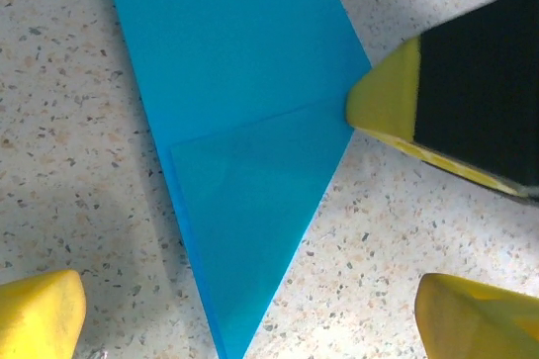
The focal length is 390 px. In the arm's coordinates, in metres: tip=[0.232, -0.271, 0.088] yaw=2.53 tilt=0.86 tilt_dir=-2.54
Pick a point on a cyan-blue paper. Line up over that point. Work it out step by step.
Cyan-blue paper: pixel (248, 58)
Where the gripper would land: (180, 287)
Offset right in the picture: about 0.018 m
Offset up in the picture: about 0.097 m
Picture right, in the arm's axes = (cos(yaw), sin(yaw)) = (cos(2.53), sin(2.53)) = (-0.819, 0.574)
Picture up, in the arm's axes = (-sin(yaw), cos(yaw)) = (-0.574, -0.819)
Move = offset right * picture right + offset up * picture up = 0.018 * (-0.819, 0.574) + 0.097 * (-0.574, -0.819) = (-0.070, -0.069) m
Target = tip + move = (0.232, -0.271) + (-0.070, -0.069) = (0.162, -0.340) m
Length of the move = sqrt((-0.070)^2 + (-0.069)^2) = 0.098 m
Lined up before moving (within 0.02 m)? 0.098 >= 0.02, so no
